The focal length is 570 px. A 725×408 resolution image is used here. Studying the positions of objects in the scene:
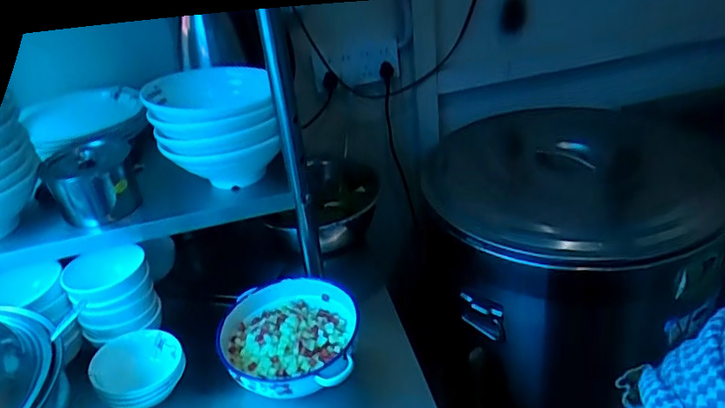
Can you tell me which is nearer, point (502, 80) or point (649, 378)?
point (649, 378)

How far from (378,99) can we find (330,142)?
6.16 inches

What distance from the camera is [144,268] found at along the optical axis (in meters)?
0.819

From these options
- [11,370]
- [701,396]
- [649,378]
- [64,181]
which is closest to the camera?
[701,396]

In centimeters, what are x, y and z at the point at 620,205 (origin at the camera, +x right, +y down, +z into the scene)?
(45.9, 0.3, 101.8)

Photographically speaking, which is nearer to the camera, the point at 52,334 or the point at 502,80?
the point at 52,334

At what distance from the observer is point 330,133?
1.315 m

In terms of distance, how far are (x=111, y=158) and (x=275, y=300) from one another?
0.308m

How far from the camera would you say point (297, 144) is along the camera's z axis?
777 mm

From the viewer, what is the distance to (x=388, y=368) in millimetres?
782

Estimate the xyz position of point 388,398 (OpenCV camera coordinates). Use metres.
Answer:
(0.033, 0.254, 0.743)

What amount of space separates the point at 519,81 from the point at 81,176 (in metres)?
1.095

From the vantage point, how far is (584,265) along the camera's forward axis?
0.861 metres

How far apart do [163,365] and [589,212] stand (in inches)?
29.51

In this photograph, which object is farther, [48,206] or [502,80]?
[502,80]

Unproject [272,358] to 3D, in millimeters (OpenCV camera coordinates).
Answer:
(-119, 205, 754)

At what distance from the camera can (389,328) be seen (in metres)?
0.838

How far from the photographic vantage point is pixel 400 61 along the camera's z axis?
1.200 meters

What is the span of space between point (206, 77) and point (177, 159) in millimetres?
128

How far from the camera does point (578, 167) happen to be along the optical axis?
1.061 meters

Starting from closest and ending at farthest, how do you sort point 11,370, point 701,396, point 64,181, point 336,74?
1. point 701,396
2. point 11,370
3. point 64,181
4. point 336,74

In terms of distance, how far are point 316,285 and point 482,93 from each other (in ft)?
2.623

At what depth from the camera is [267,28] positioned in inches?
26.26
